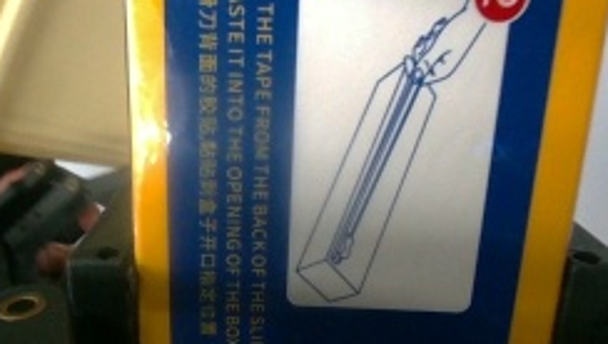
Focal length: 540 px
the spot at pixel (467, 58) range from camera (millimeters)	68
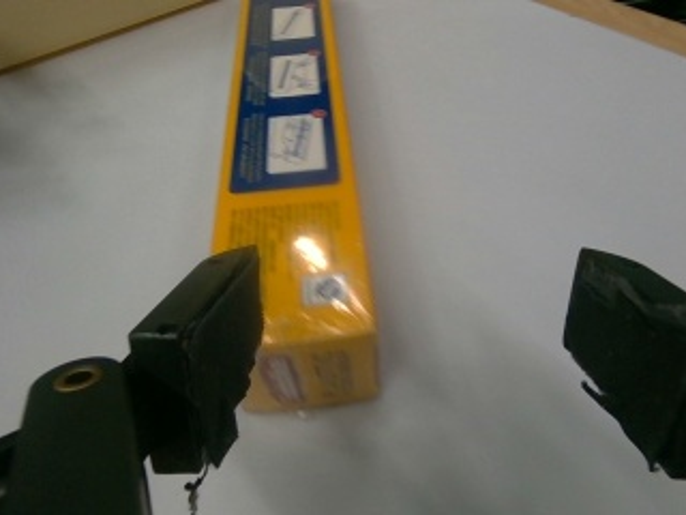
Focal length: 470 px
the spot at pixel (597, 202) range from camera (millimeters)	236
